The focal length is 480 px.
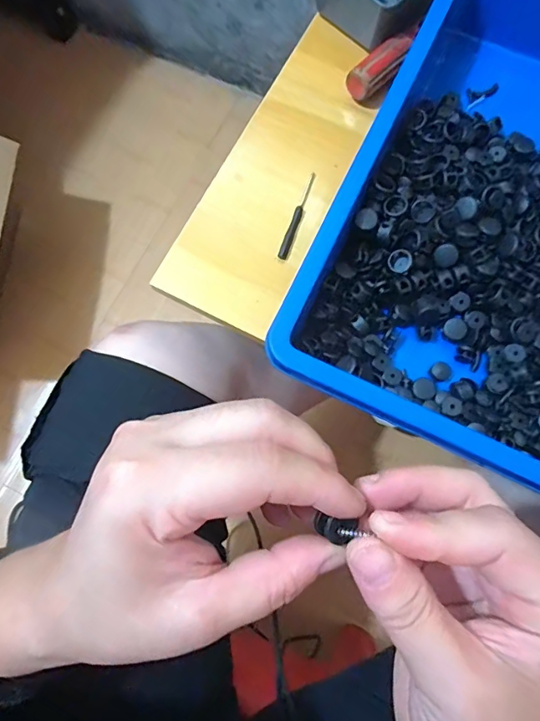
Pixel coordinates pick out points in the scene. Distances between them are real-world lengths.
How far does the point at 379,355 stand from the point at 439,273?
72 millimetres

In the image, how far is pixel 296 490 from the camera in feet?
0.479

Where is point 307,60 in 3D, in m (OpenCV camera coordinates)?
(0.033, -0.267, 0.424)

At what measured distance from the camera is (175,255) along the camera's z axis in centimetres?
37.2

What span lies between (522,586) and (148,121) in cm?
106.8

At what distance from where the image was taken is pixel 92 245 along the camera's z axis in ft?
3.031

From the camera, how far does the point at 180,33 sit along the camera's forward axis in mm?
957

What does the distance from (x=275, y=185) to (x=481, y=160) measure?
0.535 ft

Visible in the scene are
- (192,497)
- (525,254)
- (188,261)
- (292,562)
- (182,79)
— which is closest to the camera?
(192,497)

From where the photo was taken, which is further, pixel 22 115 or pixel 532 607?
pixel 22 115

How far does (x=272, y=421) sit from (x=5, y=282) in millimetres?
906

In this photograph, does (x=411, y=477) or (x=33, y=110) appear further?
(x=33, y=110)

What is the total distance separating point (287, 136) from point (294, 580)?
1.224ft

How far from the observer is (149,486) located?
0.455 ft

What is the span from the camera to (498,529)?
0.148m

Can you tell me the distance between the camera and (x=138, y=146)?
98.2 cm

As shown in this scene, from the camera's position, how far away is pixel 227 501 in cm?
14.0

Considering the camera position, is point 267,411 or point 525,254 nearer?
point 267,411

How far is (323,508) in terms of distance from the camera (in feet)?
0.503

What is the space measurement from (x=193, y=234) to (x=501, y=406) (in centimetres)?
26.1

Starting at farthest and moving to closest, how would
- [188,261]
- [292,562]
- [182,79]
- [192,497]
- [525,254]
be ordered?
[182,79] > [188,261] > [525,254] > [292,562] > [192,497]

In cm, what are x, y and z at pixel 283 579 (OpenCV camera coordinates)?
(0.5, 7.2, 15.6)

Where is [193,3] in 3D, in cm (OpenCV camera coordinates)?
(-14.2, -66.1, 88.3)
